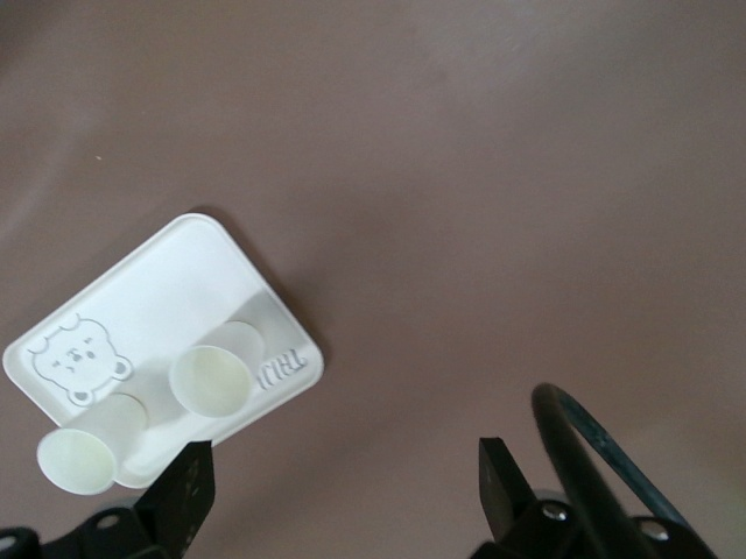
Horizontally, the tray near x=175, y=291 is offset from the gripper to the left.
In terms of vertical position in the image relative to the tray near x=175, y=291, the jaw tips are further down.
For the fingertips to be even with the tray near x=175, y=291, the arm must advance 12.1 inches.
